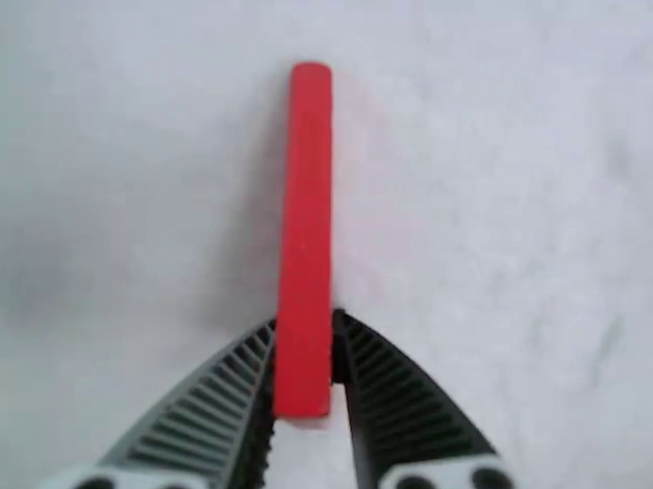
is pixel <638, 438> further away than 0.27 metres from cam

no

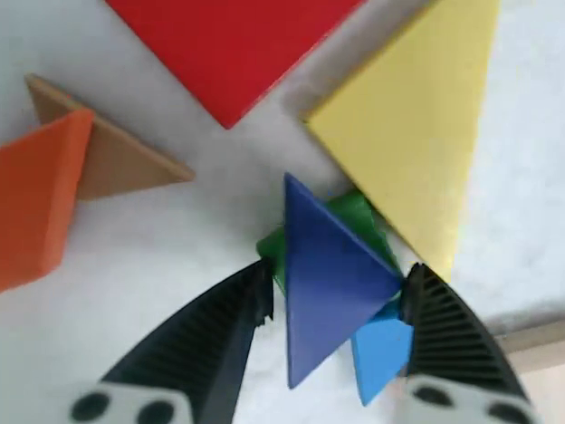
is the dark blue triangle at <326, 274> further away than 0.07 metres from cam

yes

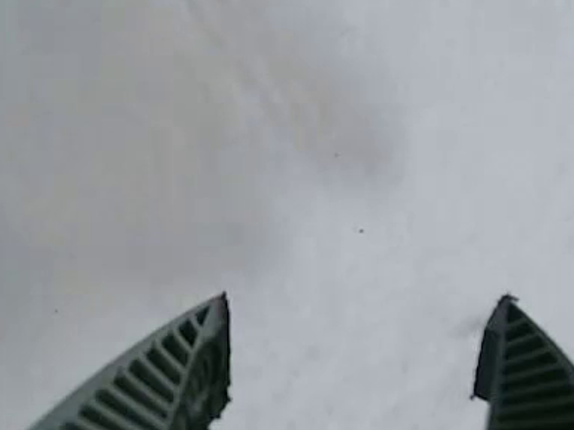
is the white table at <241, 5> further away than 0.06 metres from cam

yes

